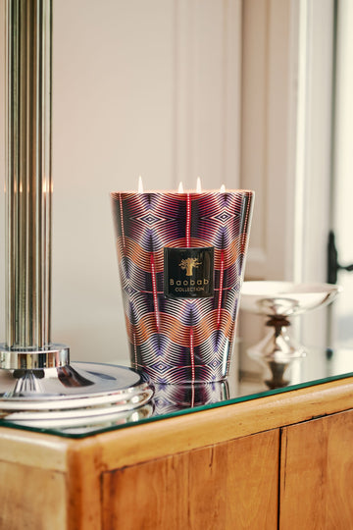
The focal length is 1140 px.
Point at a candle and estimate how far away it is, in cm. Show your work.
Pixel: (181, 278)
Endpoints: (179, 382), (181, 189)
Size in the image = sqrt((181 - 179)^2 + (382 - 189)^2) = 193 px
Physical size: about 24.0 cm
Distance from the camera = focal length * physical size / size in the image = 1140 * 24.0 / 193 = 141.8 cm
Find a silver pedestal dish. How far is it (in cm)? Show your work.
Pixel: (281, 316)
Endpoints: (262, 360), (296, 284)
Size in the image = sqrt((296 - 262)^2 + (360 - 284)^2) = 83 px
Physical size: about 12.3 cm
Distance from the camera = focal length * physical size / size in the image = 1140 * 12.3 / 83 = 168.9 cm
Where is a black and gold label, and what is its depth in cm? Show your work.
Pixel: (188, 273)
Endpoints: (168, 296), (211, 246)
Size in the image = sqrt((211 - 168)^2 + (296 - 246)^2) = 66 px
Physical size: about 8.1 cm
Distance from the camera = focal length * physical size / size in the image = 1140 * 8.1 / 66 = 139.9 cm
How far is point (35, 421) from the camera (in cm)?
121.8
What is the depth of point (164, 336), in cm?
143.0
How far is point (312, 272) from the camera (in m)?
2.170
